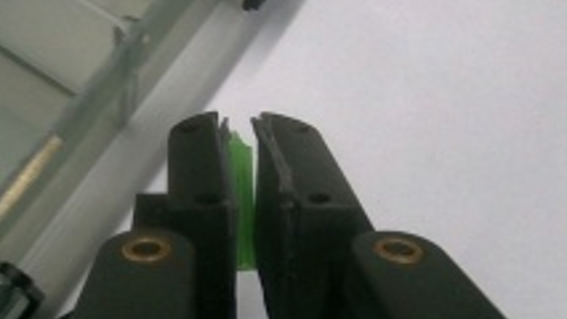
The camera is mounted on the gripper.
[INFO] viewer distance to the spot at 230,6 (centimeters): 16.4
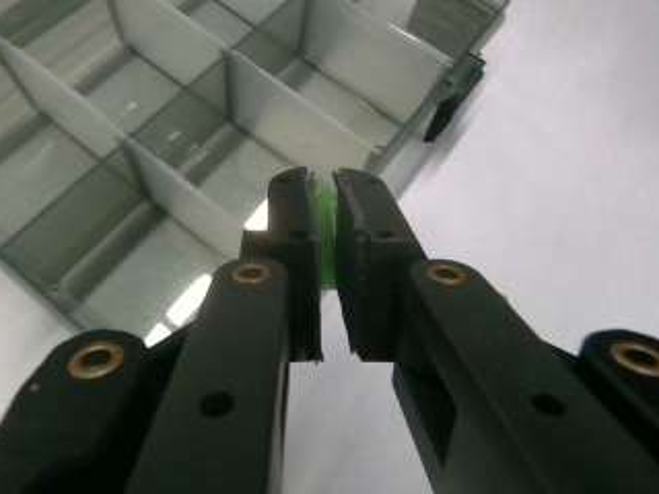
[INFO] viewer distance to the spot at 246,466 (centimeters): 4.5
